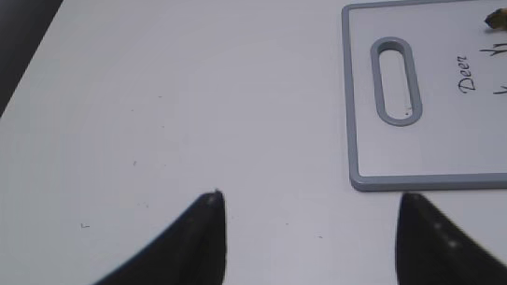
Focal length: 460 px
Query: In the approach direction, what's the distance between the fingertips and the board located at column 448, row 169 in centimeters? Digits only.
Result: 22.4
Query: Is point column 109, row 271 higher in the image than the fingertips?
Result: no
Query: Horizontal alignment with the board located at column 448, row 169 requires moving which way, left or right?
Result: right
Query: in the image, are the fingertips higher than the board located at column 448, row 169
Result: no
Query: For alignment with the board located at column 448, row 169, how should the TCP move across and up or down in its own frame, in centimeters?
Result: 11.4 right and 10.4 down
